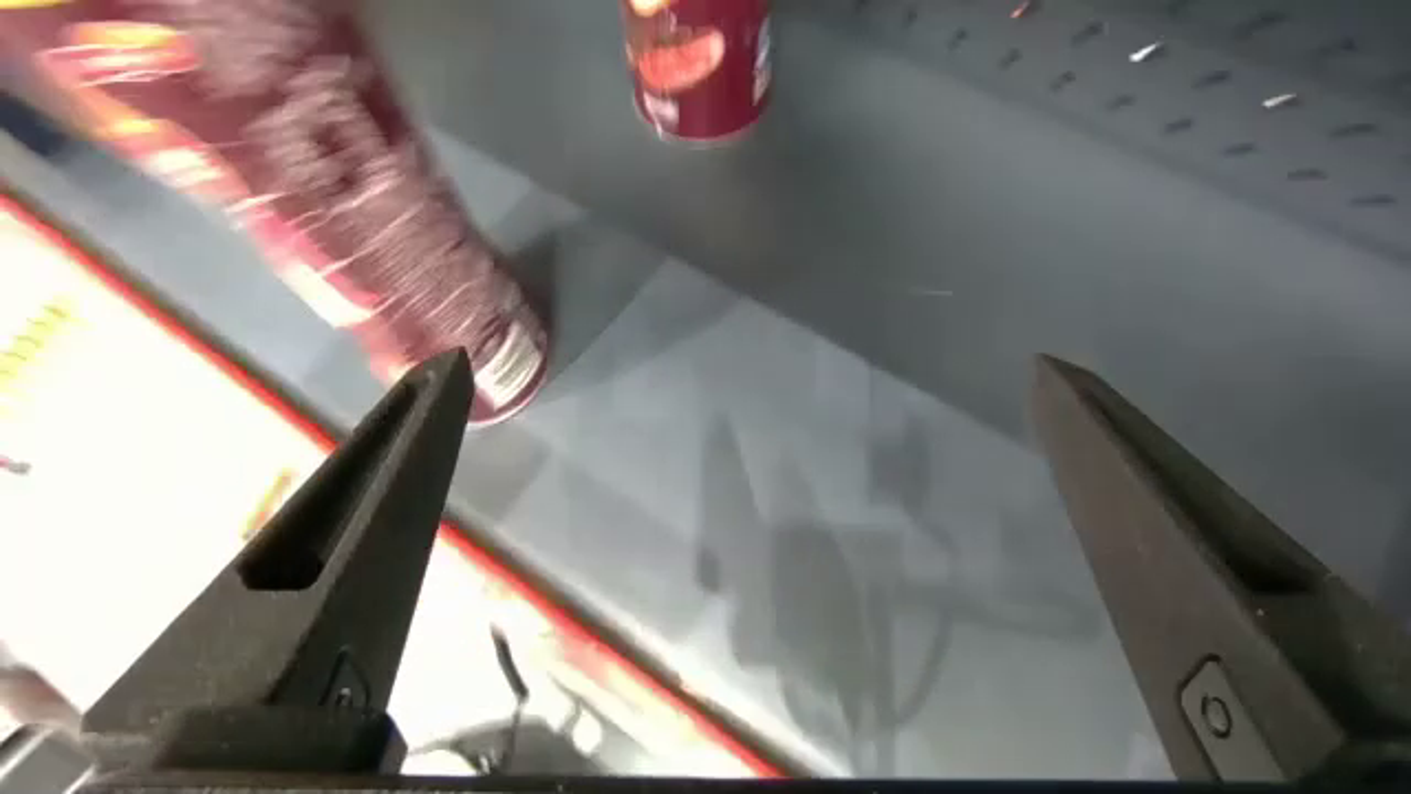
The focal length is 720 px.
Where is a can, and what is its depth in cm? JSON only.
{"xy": [697, 40], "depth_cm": 27.8}
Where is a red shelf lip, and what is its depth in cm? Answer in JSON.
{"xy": [477, 554], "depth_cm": 28.7}
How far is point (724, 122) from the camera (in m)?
0.325
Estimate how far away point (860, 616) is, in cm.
26.8
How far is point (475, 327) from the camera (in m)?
0.244
